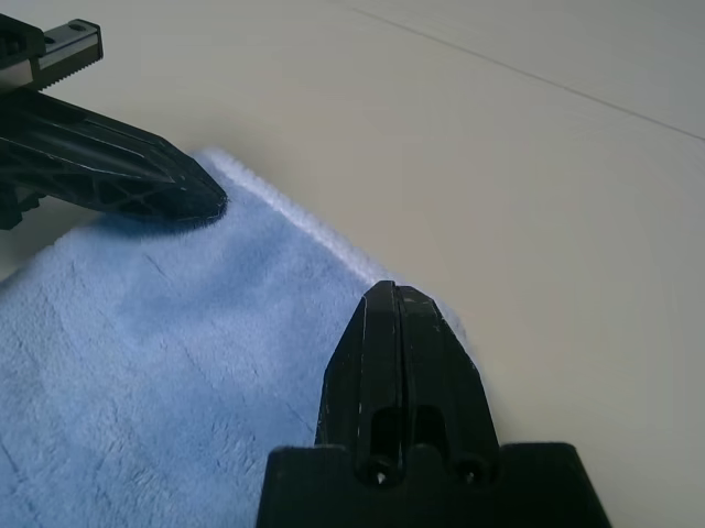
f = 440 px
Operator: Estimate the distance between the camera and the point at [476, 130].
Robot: 29.6cm.
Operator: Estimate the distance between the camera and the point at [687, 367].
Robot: 18.2cm.
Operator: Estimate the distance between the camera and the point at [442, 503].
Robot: 5.8cm.
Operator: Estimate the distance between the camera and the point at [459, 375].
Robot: 8.6cm.
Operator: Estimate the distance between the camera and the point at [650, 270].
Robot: 21.8cm.
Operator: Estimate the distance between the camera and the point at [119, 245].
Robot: 17.8cm.
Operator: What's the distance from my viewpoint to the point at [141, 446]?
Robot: 12.4cm.
